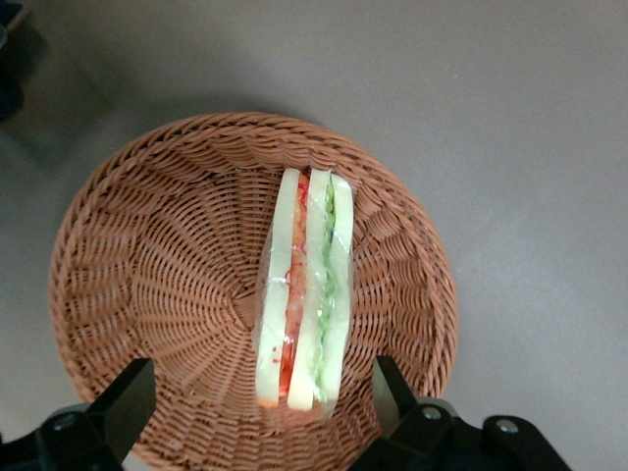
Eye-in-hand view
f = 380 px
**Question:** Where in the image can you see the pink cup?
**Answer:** I can't spot any pink cup.

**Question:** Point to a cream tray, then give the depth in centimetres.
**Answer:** This image doesn't seem to have a cream tray in it.

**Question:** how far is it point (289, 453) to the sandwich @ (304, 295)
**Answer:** 18.1 centimeters.

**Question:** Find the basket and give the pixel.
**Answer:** (156, 265)

